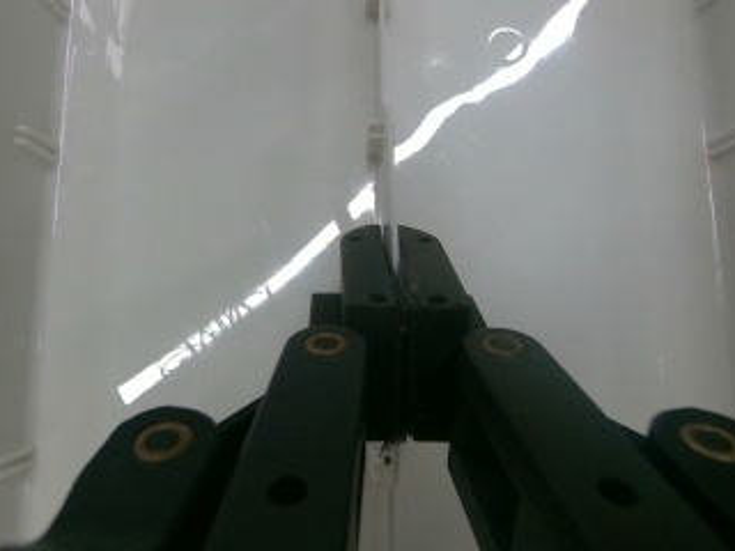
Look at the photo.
- For this image, determine the depth of the tray at <212, 173>. A rough figure will do.
- About 174 millimeters.
- What depth would a depth sensor at the camera report for the point at <462, 109>? A rough figure will do.
- Somewhere near 174 millimeters.
- Find out if the point at <474, 370> is farther than 30 millimeters from the camera
- yes
- distance the tray at <212, 173> and the point at <226, 175>
A rough figure will do.
- It comes to 5 millimeters.
